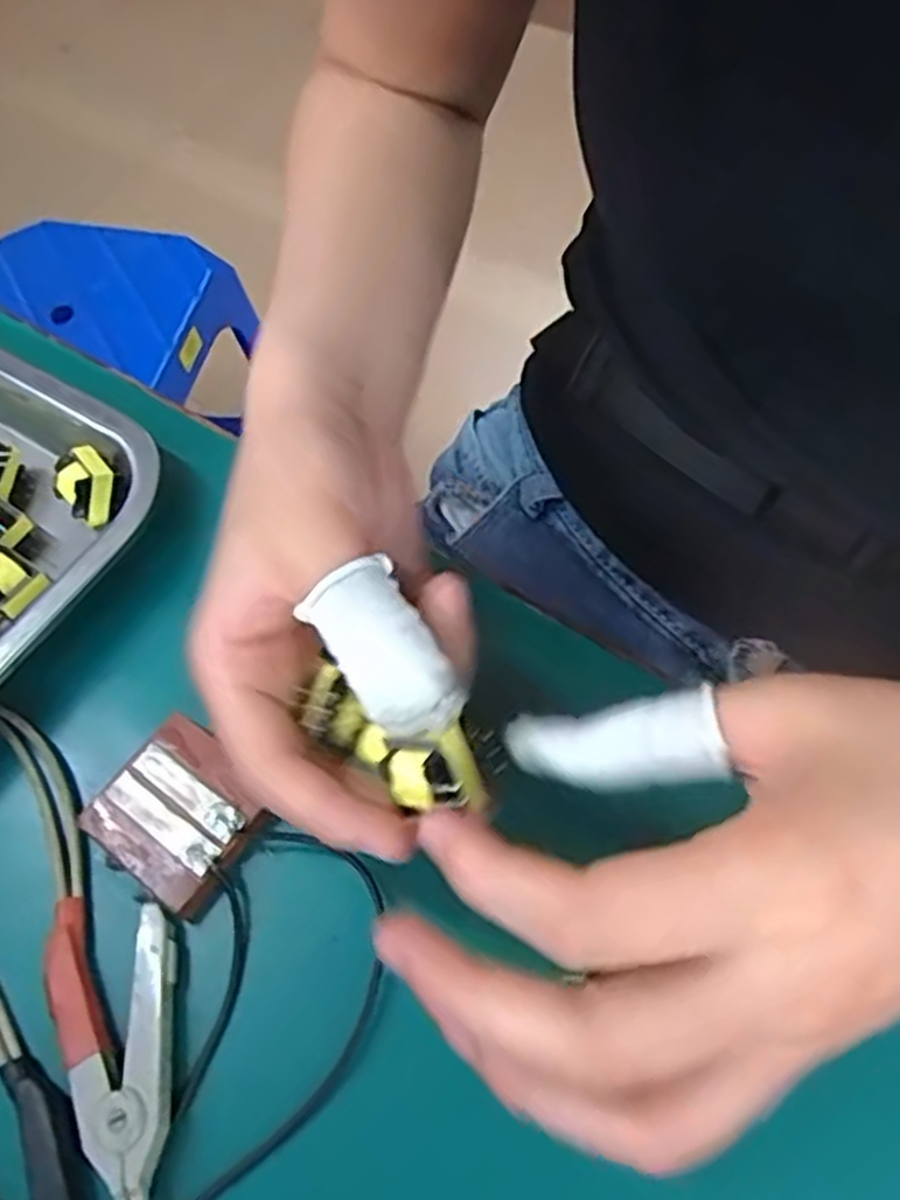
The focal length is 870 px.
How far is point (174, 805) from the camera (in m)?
0.276
